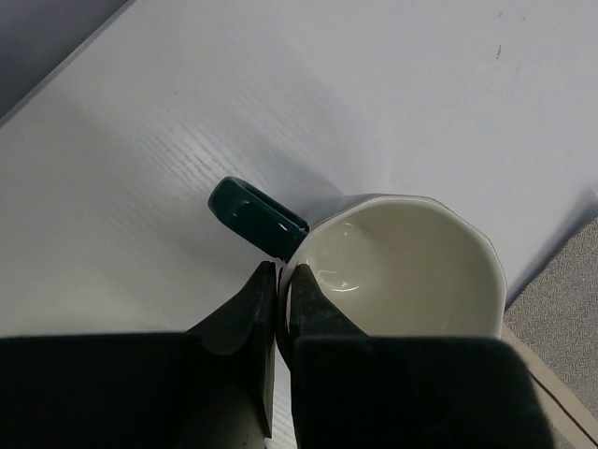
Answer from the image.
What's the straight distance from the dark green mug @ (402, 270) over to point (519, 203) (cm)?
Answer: 17 cm
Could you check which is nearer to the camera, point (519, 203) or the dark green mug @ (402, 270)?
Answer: The dark green mug @ (402, 270)
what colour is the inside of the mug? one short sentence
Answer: The inside of the mug is off-white.
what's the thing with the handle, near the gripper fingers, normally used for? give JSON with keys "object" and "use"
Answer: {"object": "mug", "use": "holding drinks"}
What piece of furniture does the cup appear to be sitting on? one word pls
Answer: Table
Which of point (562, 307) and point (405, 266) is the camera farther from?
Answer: Point (562, 307)
